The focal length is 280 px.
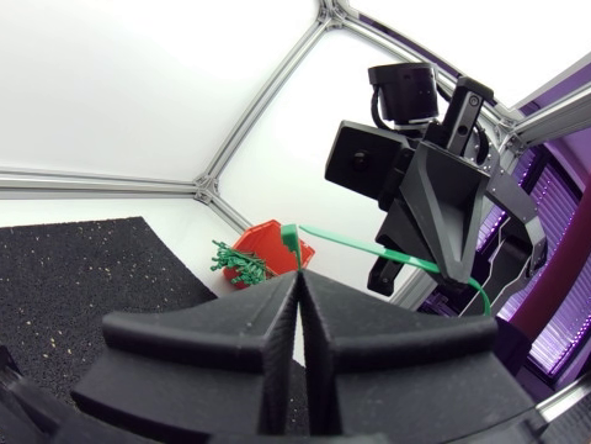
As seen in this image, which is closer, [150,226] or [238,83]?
[150,226]

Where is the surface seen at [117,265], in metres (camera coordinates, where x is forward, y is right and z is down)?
(0.372, -0.279, 0.074)

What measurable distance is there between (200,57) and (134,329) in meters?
0.641

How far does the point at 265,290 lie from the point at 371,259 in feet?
2.515

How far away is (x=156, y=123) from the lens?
561mm

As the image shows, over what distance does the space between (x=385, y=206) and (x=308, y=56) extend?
2.652 ft

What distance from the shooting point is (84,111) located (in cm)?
36.7

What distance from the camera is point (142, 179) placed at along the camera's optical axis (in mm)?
619

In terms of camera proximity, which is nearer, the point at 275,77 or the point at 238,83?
the point at 238,83

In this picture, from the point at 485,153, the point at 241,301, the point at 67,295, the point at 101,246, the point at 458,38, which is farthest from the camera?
the point at 458,38

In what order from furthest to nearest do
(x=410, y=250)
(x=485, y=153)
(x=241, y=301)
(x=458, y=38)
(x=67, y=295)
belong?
(x=458, y=38) → (x=67, y=295) → (x=485, y=153) → (x=410, y=250) → (x=241, y=301)

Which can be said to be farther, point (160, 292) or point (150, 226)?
point (150, 226)

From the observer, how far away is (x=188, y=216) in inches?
28.52

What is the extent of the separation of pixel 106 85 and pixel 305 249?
0.587 meters

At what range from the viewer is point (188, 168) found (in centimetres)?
79.2

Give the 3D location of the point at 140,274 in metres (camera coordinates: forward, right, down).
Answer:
(0.399, -0.249, 0.088)

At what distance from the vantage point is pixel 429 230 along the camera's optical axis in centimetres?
11.5

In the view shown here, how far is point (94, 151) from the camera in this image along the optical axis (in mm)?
448

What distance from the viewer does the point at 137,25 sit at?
332 millimetres

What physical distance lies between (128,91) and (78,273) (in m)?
0.349

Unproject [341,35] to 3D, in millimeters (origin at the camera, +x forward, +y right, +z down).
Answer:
(764, 152, -612)

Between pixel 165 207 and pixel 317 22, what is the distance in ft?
2.458

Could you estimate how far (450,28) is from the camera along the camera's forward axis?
20.19 inches
